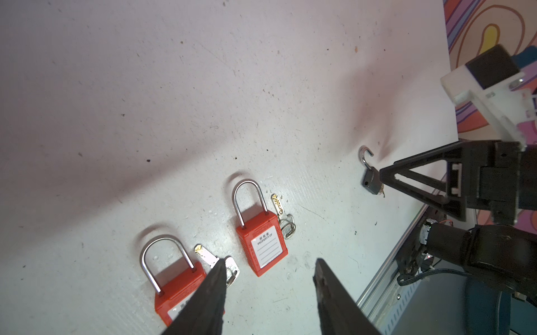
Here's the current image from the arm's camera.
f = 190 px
Operator: Would a hand coming straight in from the right edge of the frame pass the red padlock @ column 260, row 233's horizontal position before reaching the shackle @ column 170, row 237's?
Robot: Yes
Operator: If a push sent the shackle sliding away from the red padlock, which direction would it head from the camera's viewpoint, right or left?
Robot: Left
